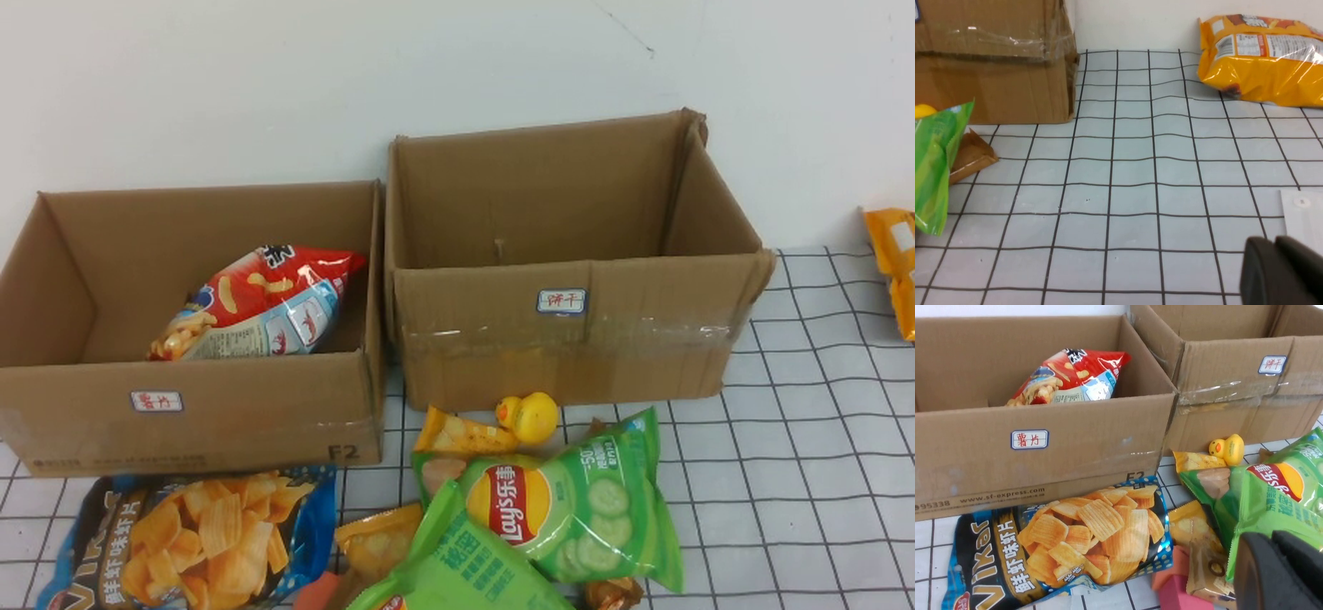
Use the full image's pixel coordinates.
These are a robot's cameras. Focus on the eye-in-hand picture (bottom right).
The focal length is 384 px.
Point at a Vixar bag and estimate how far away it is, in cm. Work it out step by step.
Location: (1074, 545)
Opposite edges: (948, 570), (1168, 525)
Span in the image = √((1168 - 948)² + (570 - 525)²) = 225 px
True span ≈ 23.3 cm
Distance from the camera = focal length · true span / span in the image = 384 · 23.3 / 225 = 39.8 cm
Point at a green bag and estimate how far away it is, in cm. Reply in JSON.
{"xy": [1272, 489], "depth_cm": 39.8}
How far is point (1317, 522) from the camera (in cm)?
37.9
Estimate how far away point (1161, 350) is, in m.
0.492
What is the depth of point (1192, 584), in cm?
37.2
